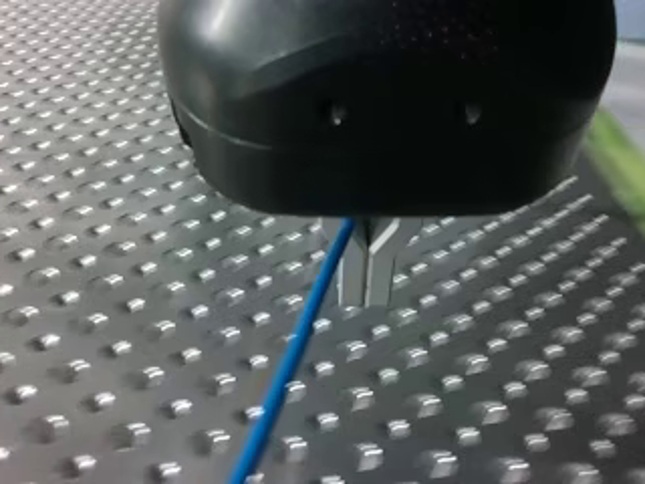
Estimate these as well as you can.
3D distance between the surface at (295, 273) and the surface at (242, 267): 0.8 inches.
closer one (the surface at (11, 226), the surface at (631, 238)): The surface at (11, 226).
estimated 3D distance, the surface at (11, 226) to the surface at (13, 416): 3.5 inches.
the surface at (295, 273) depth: 8.8 inches.
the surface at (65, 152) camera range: 10.7 inches.
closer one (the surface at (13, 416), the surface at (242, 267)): The surface at (13, 416).
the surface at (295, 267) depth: 8.8 inches.
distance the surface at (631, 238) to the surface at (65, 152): 10.2 inches.
